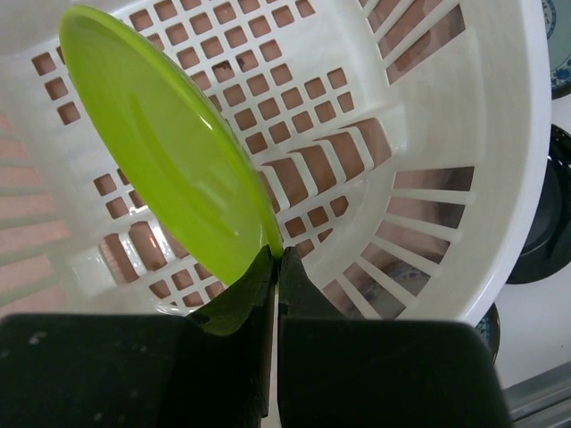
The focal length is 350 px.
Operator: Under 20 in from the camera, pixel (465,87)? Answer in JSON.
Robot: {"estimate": true}
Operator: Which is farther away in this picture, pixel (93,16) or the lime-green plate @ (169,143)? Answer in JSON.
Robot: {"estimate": "lime-green plate @ (169,143)"}
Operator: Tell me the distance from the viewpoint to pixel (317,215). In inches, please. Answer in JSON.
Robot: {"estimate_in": 12.2}
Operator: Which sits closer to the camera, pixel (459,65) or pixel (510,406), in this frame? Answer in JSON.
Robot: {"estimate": "pixel (459,65)"}
